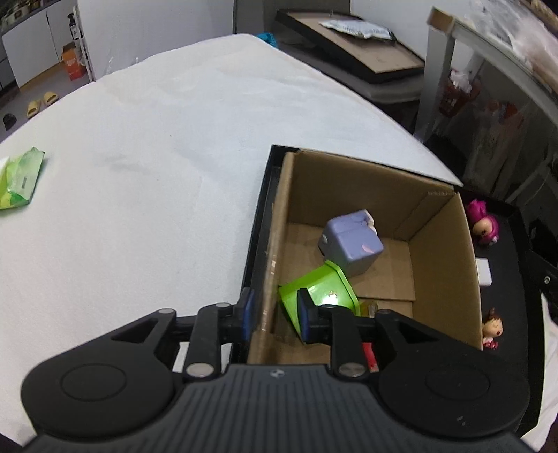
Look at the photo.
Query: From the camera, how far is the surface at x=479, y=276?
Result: 22.1 centimetres or so.
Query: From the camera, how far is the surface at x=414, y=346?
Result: 6.5 centimetres or so.
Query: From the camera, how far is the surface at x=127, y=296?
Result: 19.8 centimetres or so.
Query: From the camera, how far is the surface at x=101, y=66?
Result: 89.7 centimetres or so.
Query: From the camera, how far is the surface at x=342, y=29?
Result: 53.4 centimetres or so.
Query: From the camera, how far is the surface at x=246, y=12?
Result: 103.4 centimetres or so.
